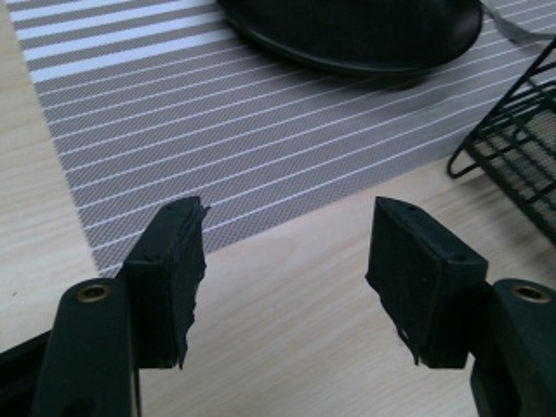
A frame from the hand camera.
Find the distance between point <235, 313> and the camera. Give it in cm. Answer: I'd say 17.3 centimetres.
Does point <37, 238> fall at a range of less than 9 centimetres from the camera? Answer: no
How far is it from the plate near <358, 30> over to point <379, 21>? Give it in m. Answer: ~0.024 metres
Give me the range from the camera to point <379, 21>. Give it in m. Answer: It's about 0.298 metres away.
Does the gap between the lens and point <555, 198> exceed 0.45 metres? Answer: no
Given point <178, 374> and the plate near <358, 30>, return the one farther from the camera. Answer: The plate near <358, 30>, I'd say.
